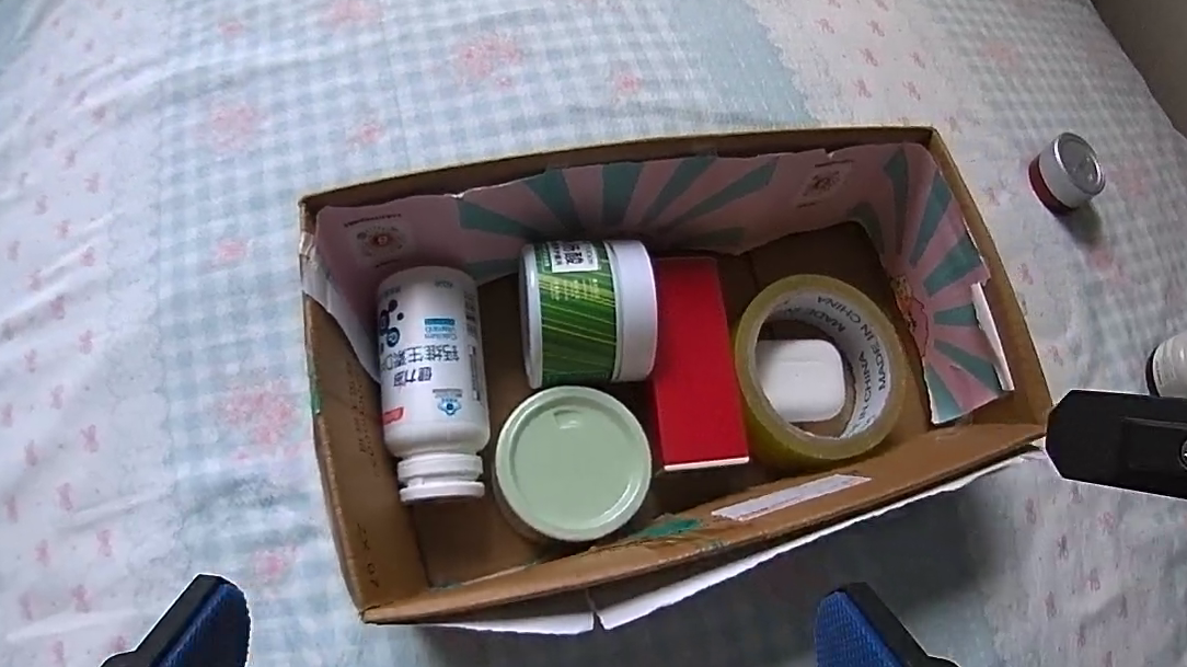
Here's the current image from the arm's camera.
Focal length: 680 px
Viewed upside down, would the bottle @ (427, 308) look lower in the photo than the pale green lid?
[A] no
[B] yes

[B]

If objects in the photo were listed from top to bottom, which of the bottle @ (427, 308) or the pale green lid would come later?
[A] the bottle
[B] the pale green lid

[B]

